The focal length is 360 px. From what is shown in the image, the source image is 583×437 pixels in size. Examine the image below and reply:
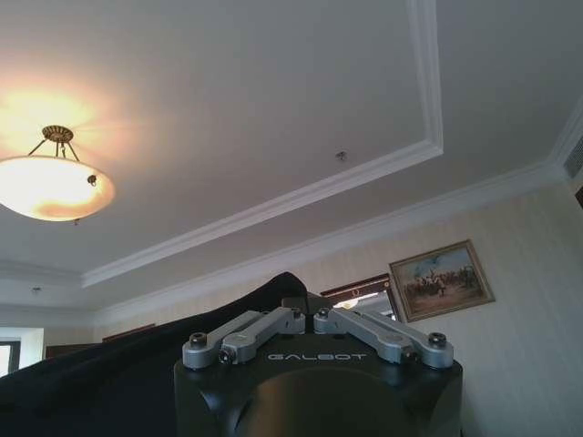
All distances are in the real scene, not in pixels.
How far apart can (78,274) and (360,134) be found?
10.983 ft

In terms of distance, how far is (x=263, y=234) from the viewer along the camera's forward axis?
356.9 cm

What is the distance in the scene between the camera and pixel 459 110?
7.598 ft

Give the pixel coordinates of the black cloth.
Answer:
(108,382)

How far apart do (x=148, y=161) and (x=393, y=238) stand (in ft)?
8.250

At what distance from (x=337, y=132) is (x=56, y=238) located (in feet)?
8.321

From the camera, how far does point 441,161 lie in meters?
2.928

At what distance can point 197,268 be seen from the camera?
4.104 m

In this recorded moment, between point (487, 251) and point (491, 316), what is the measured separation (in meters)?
0.592

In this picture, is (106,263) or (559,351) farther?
(106,263)

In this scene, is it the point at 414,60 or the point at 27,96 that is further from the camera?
the point at 414,60

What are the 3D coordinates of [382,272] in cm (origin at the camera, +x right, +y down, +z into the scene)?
(97.9, 53.6, 367.2)

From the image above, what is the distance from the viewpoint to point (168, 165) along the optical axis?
2429 mm

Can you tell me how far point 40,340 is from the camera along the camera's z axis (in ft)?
13.663

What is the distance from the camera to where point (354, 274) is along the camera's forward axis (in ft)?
12.409

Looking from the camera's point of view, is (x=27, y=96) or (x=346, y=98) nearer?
(x=27, y=96)

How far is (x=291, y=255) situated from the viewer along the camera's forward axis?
162.16 inches

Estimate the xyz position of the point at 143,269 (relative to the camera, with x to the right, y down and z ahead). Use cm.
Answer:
(-152.9, 51.5, 378.6)
